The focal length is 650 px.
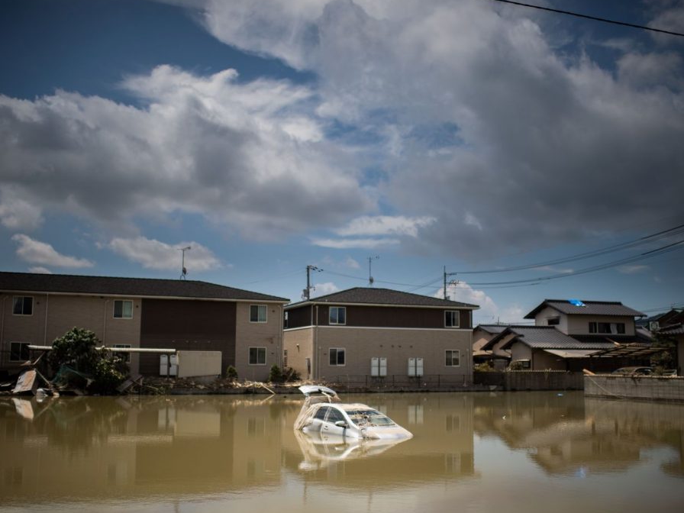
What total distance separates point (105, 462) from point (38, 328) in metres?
27.7

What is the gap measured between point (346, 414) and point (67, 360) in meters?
22.6

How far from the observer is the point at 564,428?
2354 cm

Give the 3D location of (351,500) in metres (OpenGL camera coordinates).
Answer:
(0.17, -4.34, -11.51)

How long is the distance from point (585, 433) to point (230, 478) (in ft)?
44.2

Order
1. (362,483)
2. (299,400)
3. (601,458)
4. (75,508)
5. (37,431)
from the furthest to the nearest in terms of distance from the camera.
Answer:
(299,400) > (37,431) > (601,458) > (362,483) > (75,508)

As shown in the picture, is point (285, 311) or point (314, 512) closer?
point (314, 512)

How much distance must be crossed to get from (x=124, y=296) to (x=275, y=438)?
24391 millimetres

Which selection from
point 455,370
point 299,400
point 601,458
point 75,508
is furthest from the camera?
point 455,370

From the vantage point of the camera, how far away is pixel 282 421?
24.8 metres

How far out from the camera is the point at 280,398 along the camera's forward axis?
37.3m

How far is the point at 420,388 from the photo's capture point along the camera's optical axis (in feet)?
146

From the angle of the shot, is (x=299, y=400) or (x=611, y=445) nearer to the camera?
(x=611, y=445)

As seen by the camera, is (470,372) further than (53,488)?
Yes

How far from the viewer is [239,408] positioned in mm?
29982

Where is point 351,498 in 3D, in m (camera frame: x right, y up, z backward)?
(0.17, -4.36, -11.69)

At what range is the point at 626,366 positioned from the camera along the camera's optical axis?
52403 millimetres

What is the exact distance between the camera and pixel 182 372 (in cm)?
4047

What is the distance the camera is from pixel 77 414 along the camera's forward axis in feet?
83.2

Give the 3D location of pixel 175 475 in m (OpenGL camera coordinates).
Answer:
(-3.49, -4.61, -13.63)

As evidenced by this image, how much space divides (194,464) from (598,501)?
342 inches

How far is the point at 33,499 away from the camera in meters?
11.1

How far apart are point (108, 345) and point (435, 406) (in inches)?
815
